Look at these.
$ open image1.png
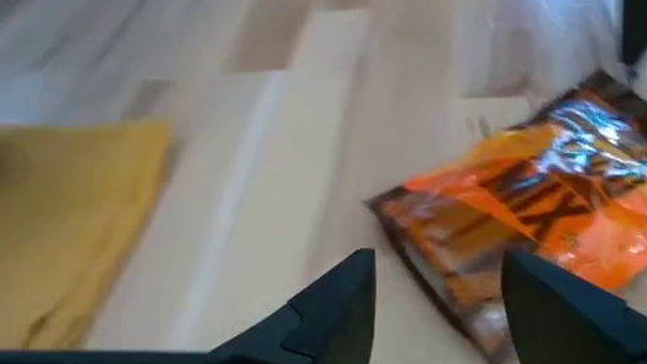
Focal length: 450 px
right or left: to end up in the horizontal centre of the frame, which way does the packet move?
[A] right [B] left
B
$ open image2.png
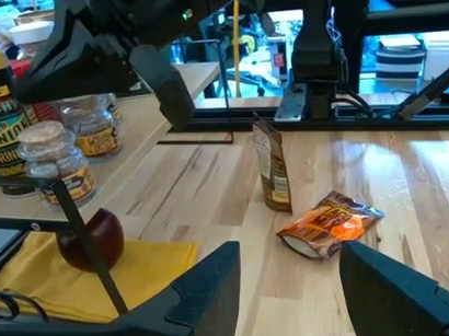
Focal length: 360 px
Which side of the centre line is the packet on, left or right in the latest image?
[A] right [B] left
A
